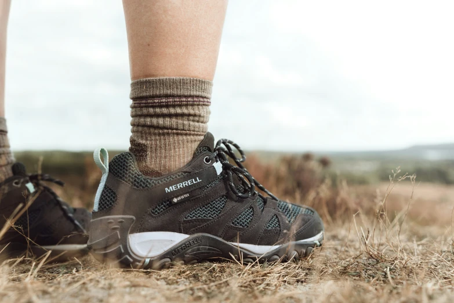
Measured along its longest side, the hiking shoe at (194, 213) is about 27.5 cm.
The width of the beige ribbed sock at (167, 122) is 9.2 cm.
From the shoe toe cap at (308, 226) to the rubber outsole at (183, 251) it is 17.6 cm.
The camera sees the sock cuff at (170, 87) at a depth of 60.4 cm.
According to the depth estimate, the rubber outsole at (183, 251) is 61.6 cm from the camera.
